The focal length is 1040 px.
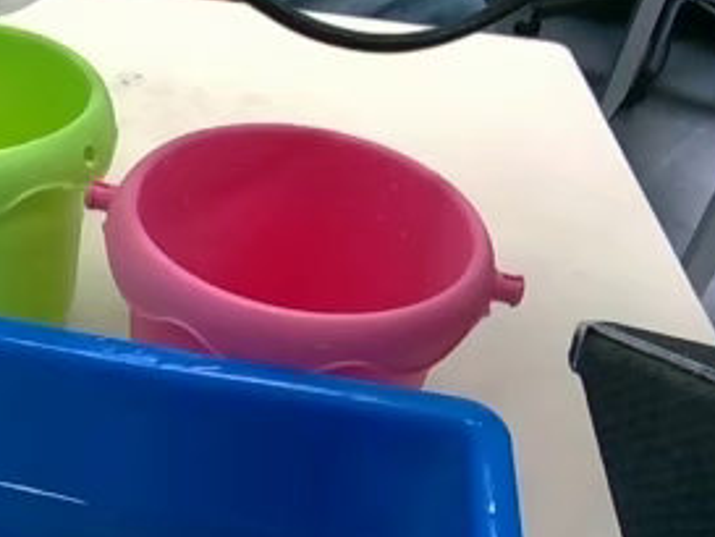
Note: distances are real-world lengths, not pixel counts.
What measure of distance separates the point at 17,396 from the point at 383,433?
9.0 centimetres

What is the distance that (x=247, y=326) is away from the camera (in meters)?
0.250

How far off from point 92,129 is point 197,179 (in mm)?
36

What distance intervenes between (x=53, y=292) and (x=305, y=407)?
12.5 centimetres

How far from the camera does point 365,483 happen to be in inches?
9.92

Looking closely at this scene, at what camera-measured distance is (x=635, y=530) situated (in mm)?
90

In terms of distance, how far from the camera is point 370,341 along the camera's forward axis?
0.256m

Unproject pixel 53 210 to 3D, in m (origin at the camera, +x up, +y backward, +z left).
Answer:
(0.018, -0.305, 0.093)

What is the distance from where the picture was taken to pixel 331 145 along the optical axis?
0.324m

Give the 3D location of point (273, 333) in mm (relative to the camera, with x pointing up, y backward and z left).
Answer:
(-16, -250, 21)

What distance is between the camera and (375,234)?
333 millimetres

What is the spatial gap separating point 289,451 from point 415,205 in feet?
0.334

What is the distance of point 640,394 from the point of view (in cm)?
9.1

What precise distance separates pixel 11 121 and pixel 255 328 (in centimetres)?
15.9

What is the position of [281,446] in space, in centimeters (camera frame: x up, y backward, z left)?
(-4.3, -24.9, 1.9)

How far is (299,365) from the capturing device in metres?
0.252

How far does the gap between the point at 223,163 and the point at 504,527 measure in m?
0.153

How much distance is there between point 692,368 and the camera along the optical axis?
85mm
